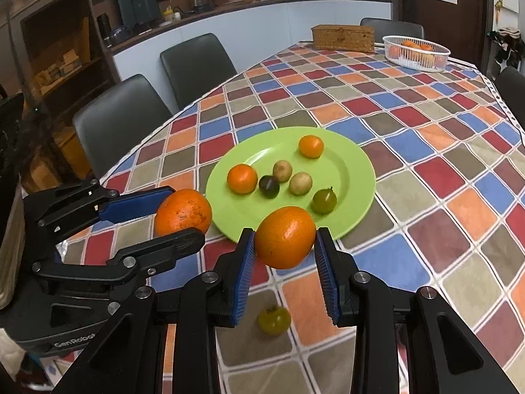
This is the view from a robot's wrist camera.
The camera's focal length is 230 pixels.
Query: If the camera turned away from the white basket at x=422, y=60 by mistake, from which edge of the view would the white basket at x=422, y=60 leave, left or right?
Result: right
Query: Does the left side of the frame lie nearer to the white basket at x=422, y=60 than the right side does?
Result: no
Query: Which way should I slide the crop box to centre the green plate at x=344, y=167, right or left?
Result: right
